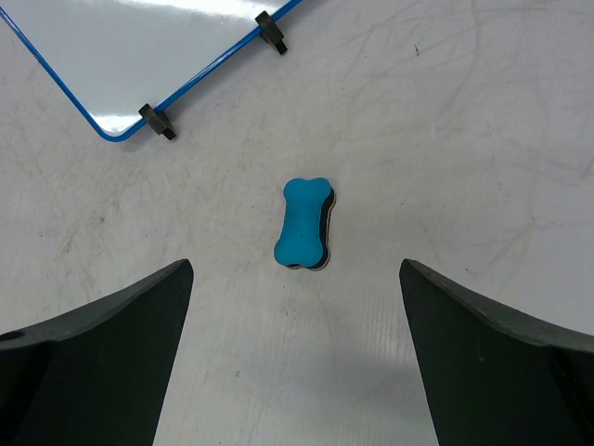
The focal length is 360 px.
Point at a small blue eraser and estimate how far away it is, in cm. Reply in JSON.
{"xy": [302, 245], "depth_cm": 27.1}
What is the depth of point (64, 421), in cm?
7.0
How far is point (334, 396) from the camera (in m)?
0.25
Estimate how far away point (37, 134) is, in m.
0.48
